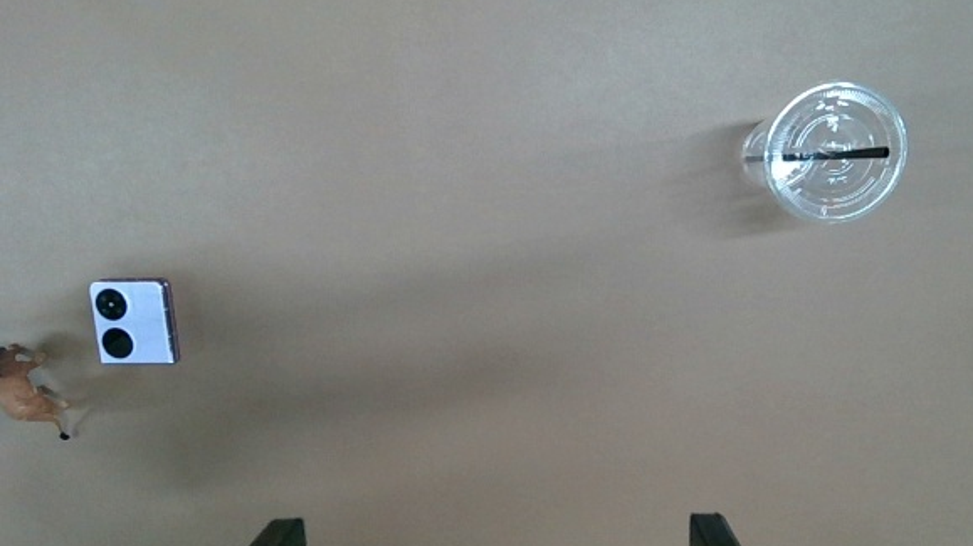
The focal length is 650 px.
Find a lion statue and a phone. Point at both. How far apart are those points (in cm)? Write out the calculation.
Lion statue: at (31, 390), depth ≈ 63.7 cm
Phone: at (133, 321), depth ≈ 63.3 cm
Difference in the image plane ≈ 12.5 cm
Depth difference = 63.7 - 63.3 = 0.4 cm
Total distance = √(difference in the image plane² + depth difference²) = √(12.5² + 0.4²) = 12.5 cm
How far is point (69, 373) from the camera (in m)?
0.664
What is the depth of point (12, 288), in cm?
64.7
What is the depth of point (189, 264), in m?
0.633
